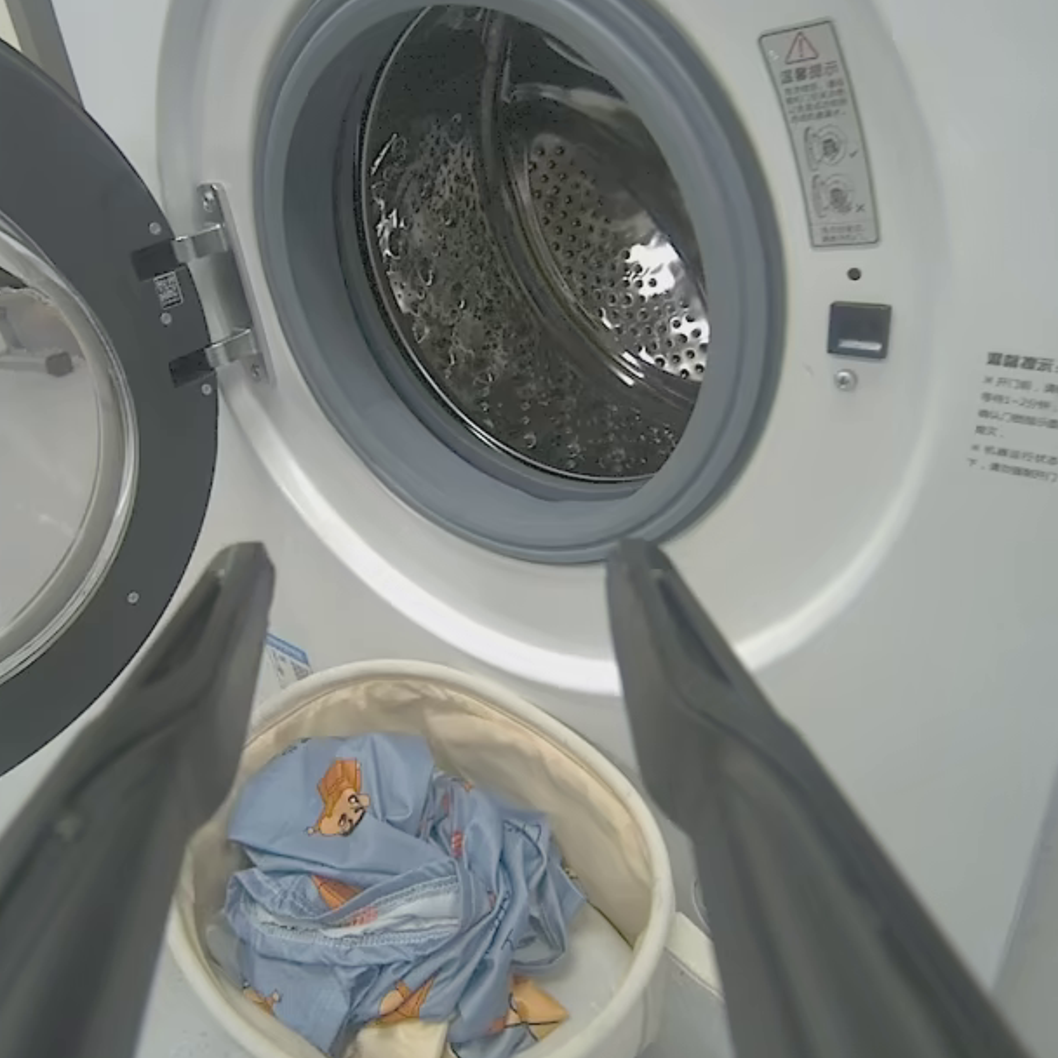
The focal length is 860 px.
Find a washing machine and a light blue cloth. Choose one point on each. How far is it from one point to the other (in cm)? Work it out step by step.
Washing machine: at (597, 206), depth ≈ 78.0 cm
Light blue cloth: at (404, 902), depth ≈ 45.9 cm
Offset in the image plane ≈ 48.7 cm
Depth offset = 78.0 − 45.9 = 32.1 cm
Distance = √(offset in the image plane² + depth offset²) = √(48.7² + 32.1²) = 58.3 cm
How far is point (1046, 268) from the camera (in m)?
0.272
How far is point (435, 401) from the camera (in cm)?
61.7
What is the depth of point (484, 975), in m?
0.444
